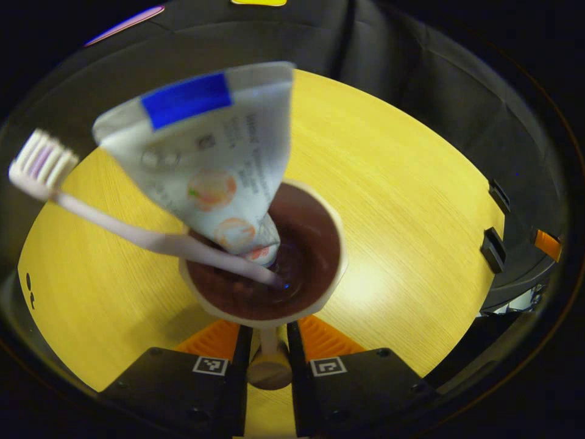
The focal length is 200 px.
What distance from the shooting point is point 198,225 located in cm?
5.9

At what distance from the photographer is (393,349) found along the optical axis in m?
0.149

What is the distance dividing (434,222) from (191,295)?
0.315 m

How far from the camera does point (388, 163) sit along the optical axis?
9.90 inches

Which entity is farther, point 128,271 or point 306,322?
point 128,271

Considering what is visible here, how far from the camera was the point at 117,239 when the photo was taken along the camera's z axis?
0.571 feet

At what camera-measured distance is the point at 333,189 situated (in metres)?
0.225

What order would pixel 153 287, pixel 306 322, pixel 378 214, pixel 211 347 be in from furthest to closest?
pixel 378 214
pixel 153 287
pixel 306 322
pixel 211 347

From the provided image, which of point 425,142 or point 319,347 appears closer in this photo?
point 319,347

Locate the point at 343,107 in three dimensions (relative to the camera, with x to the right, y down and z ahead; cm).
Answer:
(10.2, -23.9, 30.3)

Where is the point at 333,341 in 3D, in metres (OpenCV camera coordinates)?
(0.025, 0.076, 0.087)

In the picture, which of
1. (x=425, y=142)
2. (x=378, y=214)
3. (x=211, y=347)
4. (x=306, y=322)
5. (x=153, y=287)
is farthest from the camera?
(x=425, y=142)

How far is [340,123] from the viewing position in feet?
0.914

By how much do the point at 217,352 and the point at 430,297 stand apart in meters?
0.236

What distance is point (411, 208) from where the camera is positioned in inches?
8.87

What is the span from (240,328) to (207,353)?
0.034m

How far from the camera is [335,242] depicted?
0.313 feet

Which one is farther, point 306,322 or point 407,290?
point 407,290

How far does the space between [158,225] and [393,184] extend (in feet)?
1.004

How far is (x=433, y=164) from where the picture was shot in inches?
10.39

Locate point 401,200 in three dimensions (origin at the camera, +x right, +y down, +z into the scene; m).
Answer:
(0.144, -0.028, 0.228)

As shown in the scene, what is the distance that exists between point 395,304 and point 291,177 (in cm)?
20.4

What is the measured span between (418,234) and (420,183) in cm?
9.2
